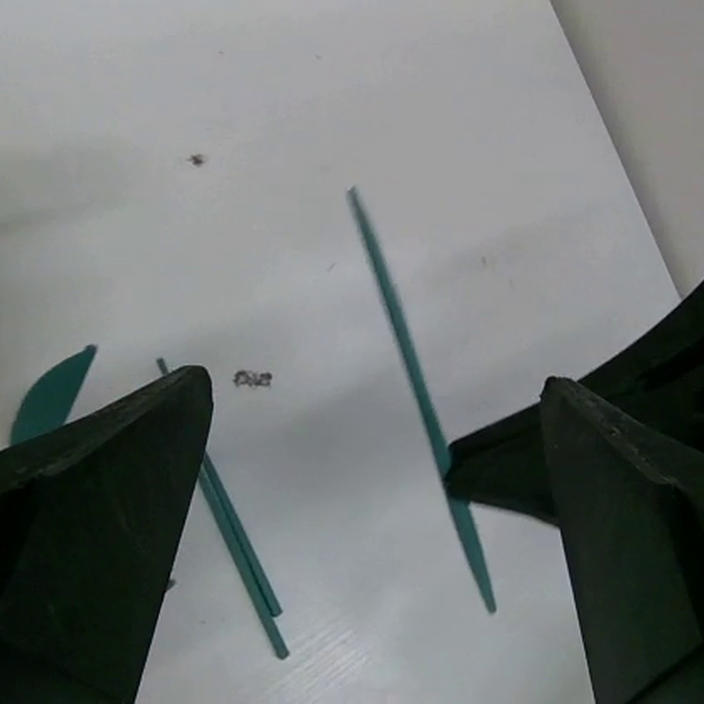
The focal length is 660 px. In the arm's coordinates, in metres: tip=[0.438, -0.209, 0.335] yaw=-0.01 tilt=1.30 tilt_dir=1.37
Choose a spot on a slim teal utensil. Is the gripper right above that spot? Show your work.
Slim teal utensil: pixel (44, 411)
Going straight down, the gripper lands at: (98, 486)
Gap right in the picture ≈ -0.057 m
Gap up in the picture ≈ 0.001 m
Picture right, in the arm's axes = (cos(yaw), sin(yaw)) = (cos(-0.01), sin(-0.01)) = (1.000, -0.010)
Picture up, in the arm's axes = (-sin(yaw), cos(yaw)) = (0.010, 1.000)
Move = gap right × picture right + gap up × picture up = -0.057 × (1.000, -0.010) + 0.001 × (0.010, 1.000) = (-0.057, 0.002) m
Target = tip + move = (0.438, -0.209) + (-0.057, 0.002) = (0.381, -0.207) m
Length of the move = √((-0.057)² + 0.002²) = 0.057 m
Lined up (within 0.02 m)? 0.057 ≥ 0.02, so no
